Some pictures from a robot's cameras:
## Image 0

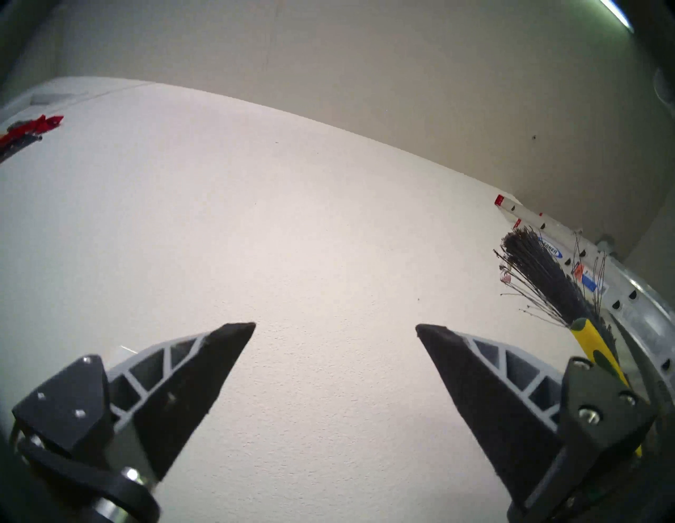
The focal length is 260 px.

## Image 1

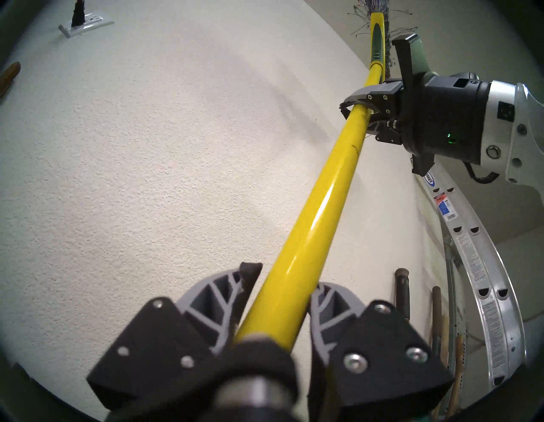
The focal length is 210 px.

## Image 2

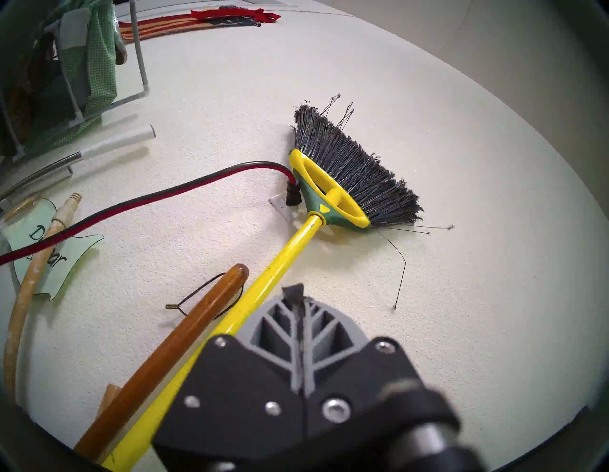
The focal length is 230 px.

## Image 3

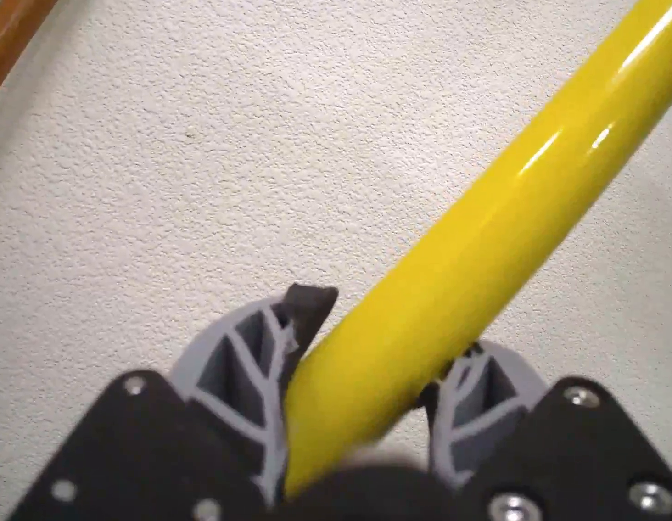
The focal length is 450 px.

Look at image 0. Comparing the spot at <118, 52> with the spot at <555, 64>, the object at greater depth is the spot at <118, 52>.
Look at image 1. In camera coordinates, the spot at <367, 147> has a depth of 0.84 meters.
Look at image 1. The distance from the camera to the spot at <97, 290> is 0.20 meters.
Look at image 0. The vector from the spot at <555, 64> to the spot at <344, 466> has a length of 2.41 meters.
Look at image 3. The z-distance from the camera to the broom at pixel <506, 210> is 0.10 meters.
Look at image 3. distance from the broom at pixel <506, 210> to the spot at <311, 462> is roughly 0.07 meters
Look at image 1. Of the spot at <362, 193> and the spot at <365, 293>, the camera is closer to the spot at <365, 293>.
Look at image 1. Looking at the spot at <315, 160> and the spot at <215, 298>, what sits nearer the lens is the spot at <215, 298>.
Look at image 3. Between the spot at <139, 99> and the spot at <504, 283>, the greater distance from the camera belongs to the spot at <139, 99>.
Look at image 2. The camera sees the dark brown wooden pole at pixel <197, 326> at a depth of 0.28 meters.
